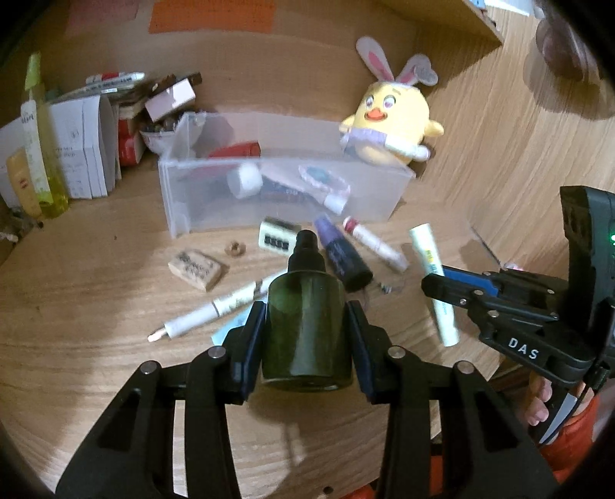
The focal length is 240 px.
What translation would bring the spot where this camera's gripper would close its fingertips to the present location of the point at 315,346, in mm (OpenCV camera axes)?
(4, 5, -41)

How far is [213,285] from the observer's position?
0.174 meters

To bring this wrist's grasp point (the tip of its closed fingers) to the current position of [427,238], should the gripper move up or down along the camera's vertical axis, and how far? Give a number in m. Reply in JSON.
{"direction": "up", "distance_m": 0.042}

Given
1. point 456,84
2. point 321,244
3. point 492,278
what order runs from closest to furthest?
point 492,278, point 321,244, point 456,84

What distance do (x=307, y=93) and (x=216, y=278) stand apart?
39.3 centimetres

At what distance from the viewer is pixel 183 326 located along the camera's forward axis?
0.136 meters

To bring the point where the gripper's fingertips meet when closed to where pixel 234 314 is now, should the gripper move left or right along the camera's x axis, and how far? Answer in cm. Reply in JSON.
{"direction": "left", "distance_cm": 5.2}

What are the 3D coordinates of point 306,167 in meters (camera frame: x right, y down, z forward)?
(0.000, -0.069, 0.196)

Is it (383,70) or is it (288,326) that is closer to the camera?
(288,326)

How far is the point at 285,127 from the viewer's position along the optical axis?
1.009 feet

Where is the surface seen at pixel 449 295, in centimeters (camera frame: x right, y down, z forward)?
(10.3, 3.5, 14.6)

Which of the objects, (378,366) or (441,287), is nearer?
(378,366)

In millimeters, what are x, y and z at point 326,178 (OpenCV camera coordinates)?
(18, -64, 212)

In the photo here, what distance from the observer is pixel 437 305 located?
0.553 ft

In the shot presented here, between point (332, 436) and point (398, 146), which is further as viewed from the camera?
point (398, 146)

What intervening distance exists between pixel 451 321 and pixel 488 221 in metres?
0.273

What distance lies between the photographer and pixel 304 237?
0.470 ft

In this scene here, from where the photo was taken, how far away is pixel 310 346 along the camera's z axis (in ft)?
0.291

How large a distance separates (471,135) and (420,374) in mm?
436

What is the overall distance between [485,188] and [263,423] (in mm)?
446

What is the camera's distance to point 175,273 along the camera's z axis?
0.545 ft

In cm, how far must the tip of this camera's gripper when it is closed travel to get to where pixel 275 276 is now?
6.4

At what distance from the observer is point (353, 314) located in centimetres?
10.3

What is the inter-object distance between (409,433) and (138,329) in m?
0.170

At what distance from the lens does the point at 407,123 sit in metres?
0.340

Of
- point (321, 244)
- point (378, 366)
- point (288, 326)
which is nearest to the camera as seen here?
point (378, 366)

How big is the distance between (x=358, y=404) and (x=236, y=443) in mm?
82
